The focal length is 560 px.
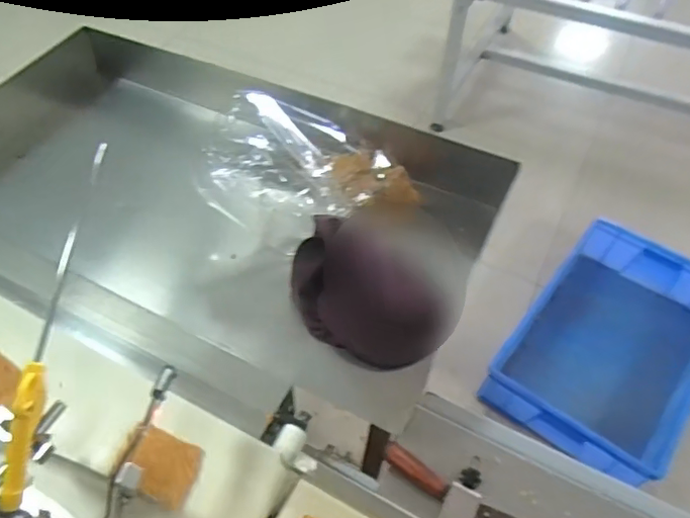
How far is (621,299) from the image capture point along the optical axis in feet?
5.400

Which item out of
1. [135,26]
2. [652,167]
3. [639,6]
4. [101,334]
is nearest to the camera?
[101,334]

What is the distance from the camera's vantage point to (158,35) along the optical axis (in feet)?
8.173

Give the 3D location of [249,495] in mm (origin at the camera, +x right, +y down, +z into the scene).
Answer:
(-103, 252, 592)

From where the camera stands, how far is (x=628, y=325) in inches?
63.44

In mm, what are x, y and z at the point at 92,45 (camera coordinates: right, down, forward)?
(-467, -396, 1007)

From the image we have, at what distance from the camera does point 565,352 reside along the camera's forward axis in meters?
1.592

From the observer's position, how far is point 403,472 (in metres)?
0.604

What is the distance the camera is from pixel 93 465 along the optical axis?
1.984 feet

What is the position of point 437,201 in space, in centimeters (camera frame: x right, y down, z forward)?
(13.8, -8.5, 86.4)

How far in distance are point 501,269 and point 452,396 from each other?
1.690 feet

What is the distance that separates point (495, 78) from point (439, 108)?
0.244 meters

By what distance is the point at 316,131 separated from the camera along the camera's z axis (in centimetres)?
80.2

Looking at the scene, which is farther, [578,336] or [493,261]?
[493,261]

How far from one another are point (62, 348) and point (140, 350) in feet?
0.312

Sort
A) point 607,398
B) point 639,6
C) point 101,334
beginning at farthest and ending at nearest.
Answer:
1. point 639,6
2. point 607,398
3. point 101,334

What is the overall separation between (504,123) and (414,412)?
1.724 meters

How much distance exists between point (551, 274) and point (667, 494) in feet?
2.036

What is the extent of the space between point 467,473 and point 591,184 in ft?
5.680

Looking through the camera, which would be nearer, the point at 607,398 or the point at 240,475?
the point at 240,475

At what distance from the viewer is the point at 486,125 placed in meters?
2.156

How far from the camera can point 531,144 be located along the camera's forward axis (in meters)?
2.139

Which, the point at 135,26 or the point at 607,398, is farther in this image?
the point at 135,26
